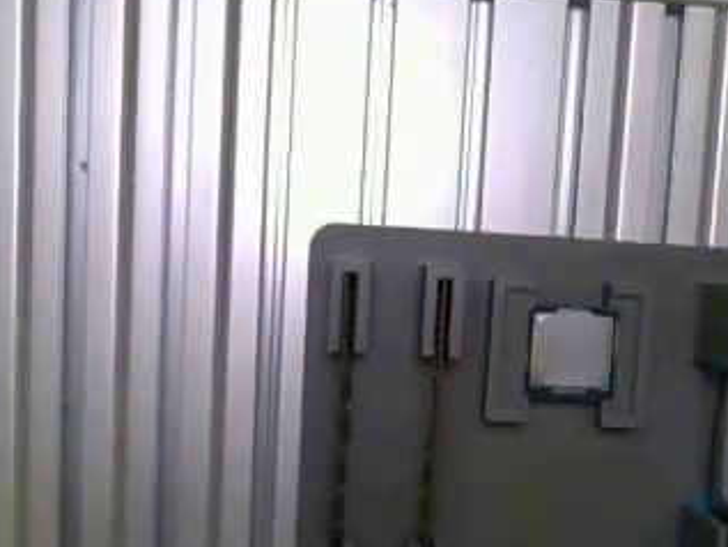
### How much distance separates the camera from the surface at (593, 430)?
From the viewpoint of this photo, the surface at (593, 430) is 36.4 cm away.

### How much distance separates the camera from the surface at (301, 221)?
From the viewpoint of this photo, the surface at (301, 221) is 36.9 cm away.

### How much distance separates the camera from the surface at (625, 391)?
From the viewpoint of this photo, the surface at (625, 391) is 35.7 cm away.

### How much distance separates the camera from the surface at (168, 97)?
From the viewpoint of this photo, the surface at (168, 97) is 36.9 cm away.

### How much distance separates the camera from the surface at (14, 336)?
From the viewpoint of this photo, the surface at (14, 336) is 36.5 cm away.

